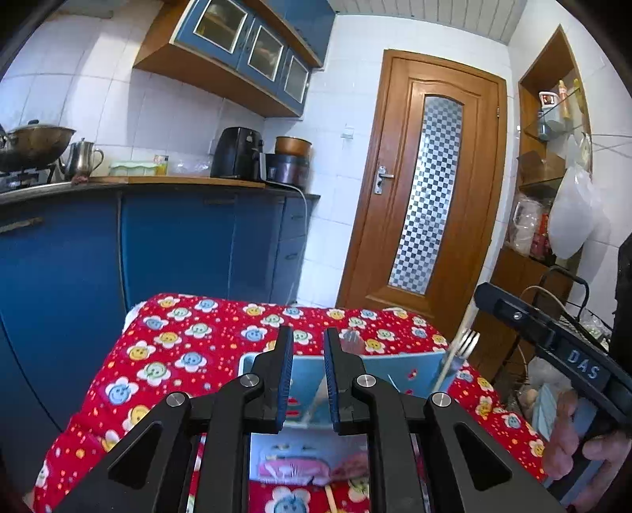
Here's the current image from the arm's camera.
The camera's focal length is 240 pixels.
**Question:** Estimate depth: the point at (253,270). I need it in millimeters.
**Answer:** It's about 1117mm away.

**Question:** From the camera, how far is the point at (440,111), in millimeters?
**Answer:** It's roughly 1115mm from the lens.

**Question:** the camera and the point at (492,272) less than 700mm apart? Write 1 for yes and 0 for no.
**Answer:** 0

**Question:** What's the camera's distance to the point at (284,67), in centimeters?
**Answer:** 103.5cm.

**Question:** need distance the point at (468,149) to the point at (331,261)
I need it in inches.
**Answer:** My estimate is 45.9in.

